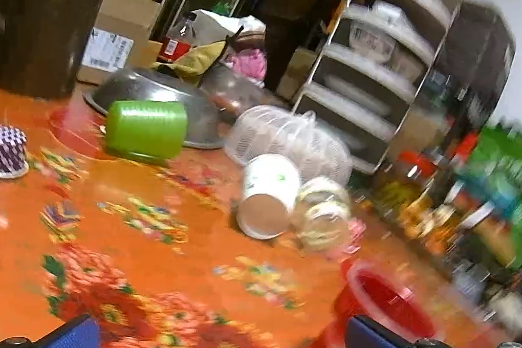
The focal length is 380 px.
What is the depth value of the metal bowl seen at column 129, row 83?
56.0 cm
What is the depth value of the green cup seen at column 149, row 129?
42.1 cm
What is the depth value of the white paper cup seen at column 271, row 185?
38.3 cm
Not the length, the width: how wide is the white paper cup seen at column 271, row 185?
5.5 cm
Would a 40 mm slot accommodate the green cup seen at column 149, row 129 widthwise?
no
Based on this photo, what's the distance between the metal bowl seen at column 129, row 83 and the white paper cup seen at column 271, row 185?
32.2 cm
